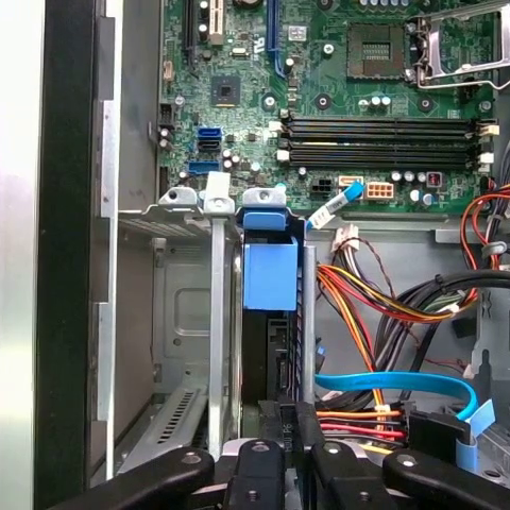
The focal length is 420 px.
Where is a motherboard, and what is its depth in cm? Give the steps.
Location: (291, 95)
Edge pixels: (159, 107), (492, 107)
Size in pixels = 492 - 159 = 333 px
Physical size: about 24.2 cm
Depth = focal length * physical size / size in pixels = 420 * 24.2 / 333 = 30.5 cm
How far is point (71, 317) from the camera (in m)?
0.152
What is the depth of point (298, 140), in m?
0.305
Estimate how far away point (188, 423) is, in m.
0.241
